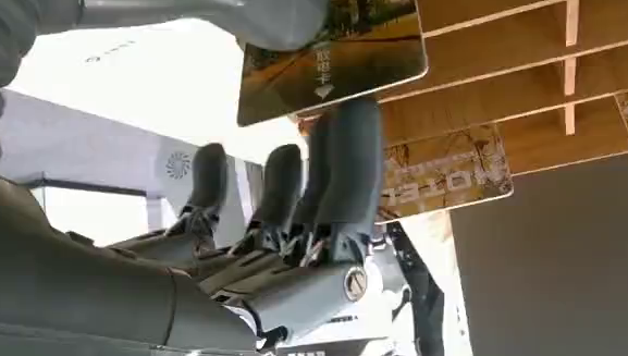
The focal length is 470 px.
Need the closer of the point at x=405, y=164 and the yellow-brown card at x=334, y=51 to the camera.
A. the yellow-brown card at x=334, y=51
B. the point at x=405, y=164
A. the yellow-brown card at x=334, y=51
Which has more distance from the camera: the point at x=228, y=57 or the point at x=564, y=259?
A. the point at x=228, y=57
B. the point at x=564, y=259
A. the point at x=228, y=57
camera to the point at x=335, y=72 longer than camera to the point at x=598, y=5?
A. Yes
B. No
B. No
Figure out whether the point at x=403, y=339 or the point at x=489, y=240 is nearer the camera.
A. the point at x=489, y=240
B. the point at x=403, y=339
A. the point at x=489, y=240
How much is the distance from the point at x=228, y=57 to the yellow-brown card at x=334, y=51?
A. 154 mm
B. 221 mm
B. 221 mm
